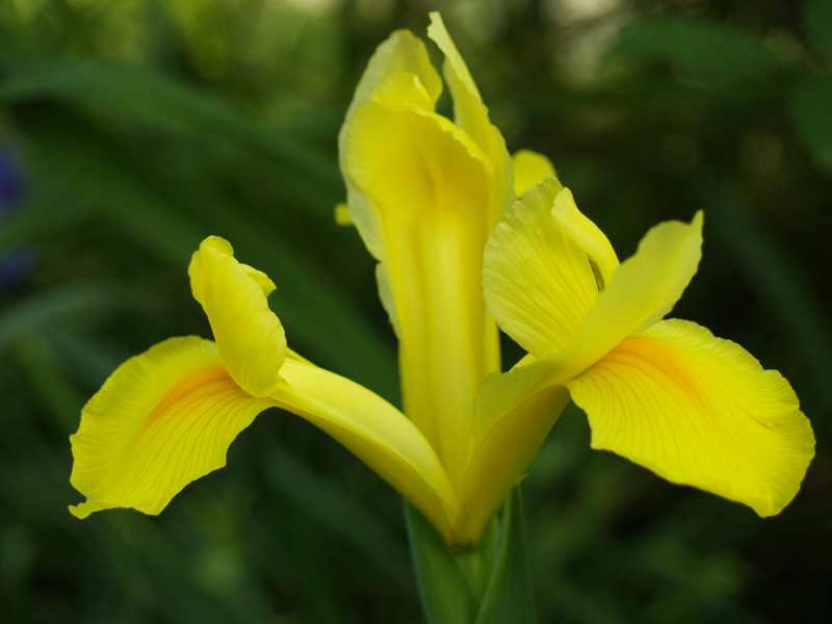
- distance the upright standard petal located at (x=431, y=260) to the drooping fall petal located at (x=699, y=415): 0.046 m
